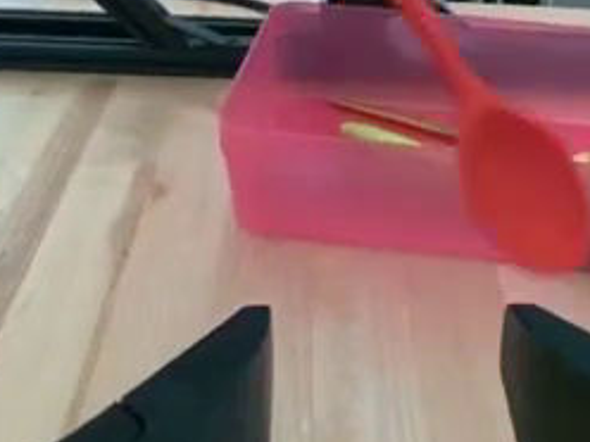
<question>Give the depth of pixel (x=101, y=53) relative to the camera. Round it.</question>
<answer>56 cm</answer>
<question>Give the depth of pixel (x=343, y=338) relative to the camera. Round it.</question>
<answer>35 cm</answer>
<question>Give the depth of pixel (x=153, y=17) relative to the camera. Round it.</question>
<answer>55 cm</answer>
<question>Give the depth of pixel (x=234, y=343) relative to the camera. Round it.</question>
<answer>9 cm</answer>
